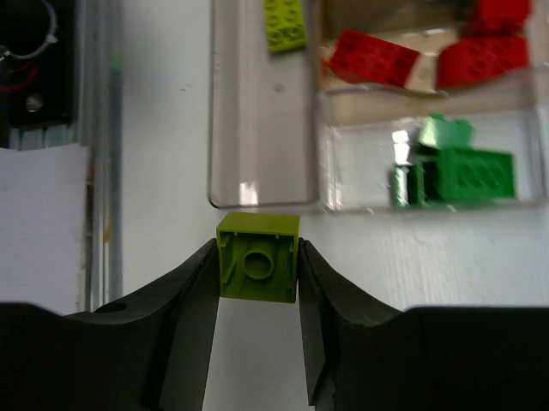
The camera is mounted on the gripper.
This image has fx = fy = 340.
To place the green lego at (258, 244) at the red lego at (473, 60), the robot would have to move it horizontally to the right in the image.
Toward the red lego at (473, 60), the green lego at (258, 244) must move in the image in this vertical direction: up.
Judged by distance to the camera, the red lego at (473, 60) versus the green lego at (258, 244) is farther.
